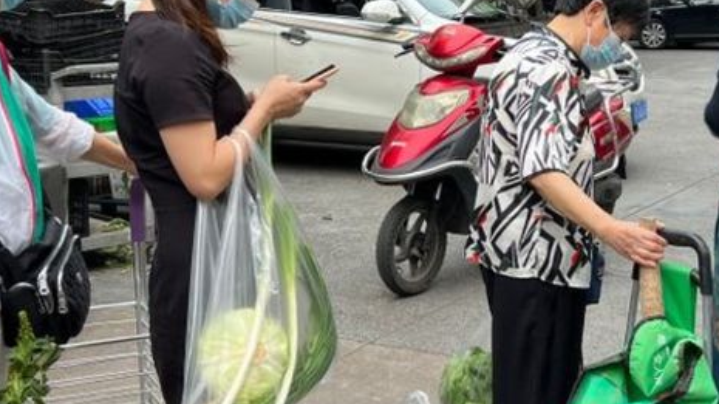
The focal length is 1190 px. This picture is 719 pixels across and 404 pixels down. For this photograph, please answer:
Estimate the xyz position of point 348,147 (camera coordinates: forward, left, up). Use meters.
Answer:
(9.29, 0.08, 0.42)

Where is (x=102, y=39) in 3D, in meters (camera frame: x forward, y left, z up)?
(6.16, 1.32, 0.84)

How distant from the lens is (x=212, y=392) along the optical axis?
7.72ft

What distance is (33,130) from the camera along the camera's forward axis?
2.95m

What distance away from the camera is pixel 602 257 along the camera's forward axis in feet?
10.6

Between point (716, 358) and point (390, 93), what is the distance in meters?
5.78

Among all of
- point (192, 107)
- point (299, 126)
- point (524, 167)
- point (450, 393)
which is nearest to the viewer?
point (192, 107)

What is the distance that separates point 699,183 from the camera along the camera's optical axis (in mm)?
8698

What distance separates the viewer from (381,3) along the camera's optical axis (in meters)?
8.04

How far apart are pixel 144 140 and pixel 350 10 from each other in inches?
259

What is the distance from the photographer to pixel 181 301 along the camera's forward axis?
2.49 meters

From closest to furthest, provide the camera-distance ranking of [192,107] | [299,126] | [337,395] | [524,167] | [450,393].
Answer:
[192,107]
[524,167]
[450,393]
[337,395]
[299,126]

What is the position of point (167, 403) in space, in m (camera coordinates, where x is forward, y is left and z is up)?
(2.61, 0.42, -0.44)

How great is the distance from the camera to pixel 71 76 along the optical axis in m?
6.01

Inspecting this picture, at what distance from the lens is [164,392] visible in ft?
8.51

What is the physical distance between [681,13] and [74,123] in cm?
1901

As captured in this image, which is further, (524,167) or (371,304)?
(371,304)

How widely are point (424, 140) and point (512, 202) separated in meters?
2.61

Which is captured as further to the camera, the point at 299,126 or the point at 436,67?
the point at 299,126

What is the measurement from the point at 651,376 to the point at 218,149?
43.0 inches

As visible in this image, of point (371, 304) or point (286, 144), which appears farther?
point (286, 144)

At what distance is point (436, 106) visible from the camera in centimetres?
580

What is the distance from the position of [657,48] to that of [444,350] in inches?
668
